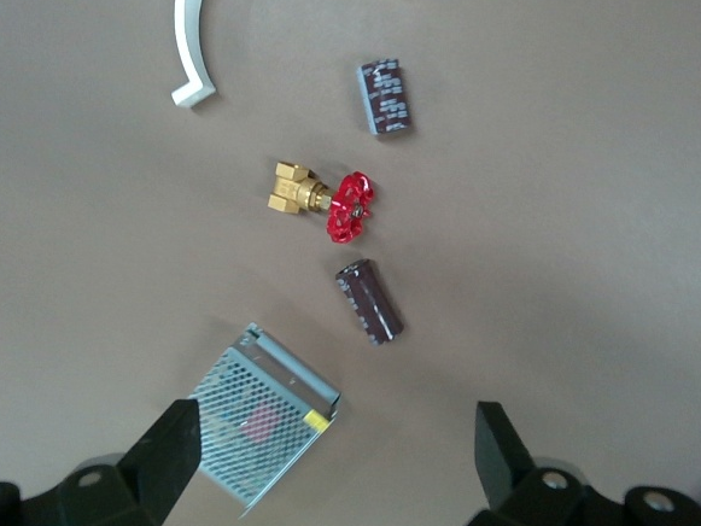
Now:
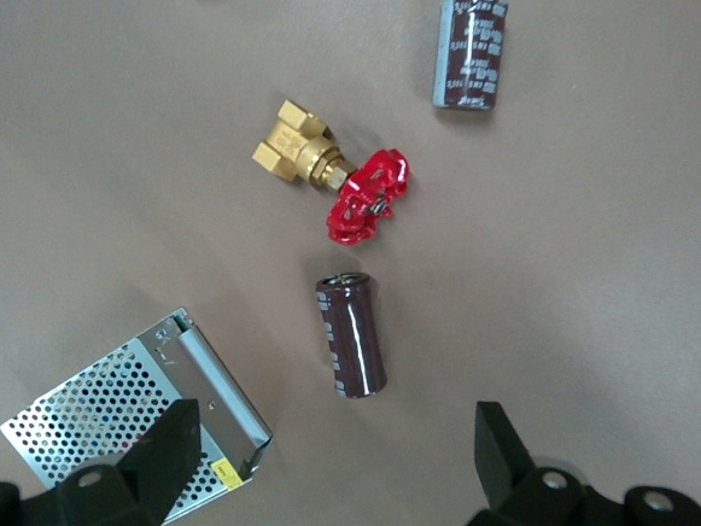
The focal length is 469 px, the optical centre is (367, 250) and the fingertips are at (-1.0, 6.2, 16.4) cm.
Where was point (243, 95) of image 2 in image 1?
[249, 167]
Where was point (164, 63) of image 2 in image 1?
[191, 163]
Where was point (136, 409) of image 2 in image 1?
[244, 395]
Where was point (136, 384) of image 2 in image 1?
[239, 378]
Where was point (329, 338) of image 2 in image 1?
[355, 308]
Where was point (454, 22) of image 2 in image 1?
[366, 81]
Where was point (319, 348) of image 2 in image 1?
[352, 319]
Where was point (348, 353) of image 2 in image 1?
[370, 313]
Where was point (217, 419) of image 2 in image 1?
[299, 388]
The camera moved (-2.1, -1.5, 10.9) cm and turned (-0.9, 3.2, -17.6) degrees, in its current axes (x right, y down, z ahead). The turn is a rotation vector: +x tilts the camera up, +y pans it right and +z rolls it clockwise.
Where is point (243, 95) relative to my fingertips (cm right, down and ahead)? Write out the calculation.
In image 1: (249, 167)
Lens distortion: small
Without the rotation = (249, 167) rotated by (0.9, -3.2, 17.6) degrees = (253, 122)
Shift in y = 122 - 95 = 27 px
Pixels from centre = 122 - 250 = -128 px
Depth = (focal length * move down - pixels from centre * move ahead) / shift = (469 * (-1.5) - (-128) * 10.9) / 27 = (-703.5 - (-1395.2)) / 27 = 691.7 / 27 = 25.6 cm
Right of the camera = (x - centre x) * depth / focal length = (243 - 367) * 25.6 / 469 = -6.8 cm
Down from the camera = (y - centre y) * depth / focal length = (95 - 250) * 25.6 / 469 = -8.5 cm
From the fingertips = (right, down, depth) - fingertips = (-6.8, -8.5, 25.6) - (-1.0, 6.2, 16.4) = (-5.8, -14.7, 9.2) cm
Between the fingers? no
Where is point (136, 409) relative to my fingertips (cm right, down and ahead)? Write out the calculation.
In image 1: (244, 395)
Lens distortion: small
Without the rotation = (244, 395) rotated by (0.9, -3.2, 17.6) degrees = (179, 341)
Shift in y = 341 - 409 = -68 px
Pixels from centre = 341 - 250 = 91 px
Depth = (focal length * move down - pixels from centre * move ahead) / shift = (469 * (-1.5) - 91 * 10.9) / (-68) = (-703.5 - 991.9) / (-68) = -1695.4 / (-68) = 24.9 cm
Right of the camera: about -12.4 cm
Down from the camera: about 8.6 cm
From the fingertips = (right, down, depth) - fingertips = (-12.4, 8.6, 24.9) - (-1.0, 6.2, 16.4) = (-11.4, 2.4, 8.5) cm
Between the fingers? no
